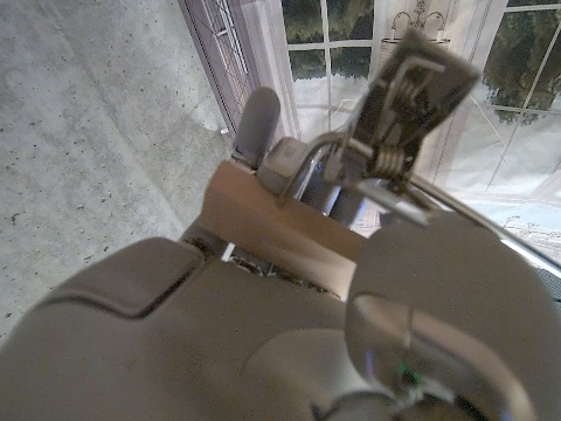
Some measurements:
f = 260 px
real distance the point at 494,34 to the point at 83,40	66.3 cm
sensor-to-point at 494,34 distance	38.8 cm
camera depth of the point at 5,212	39.5 cm
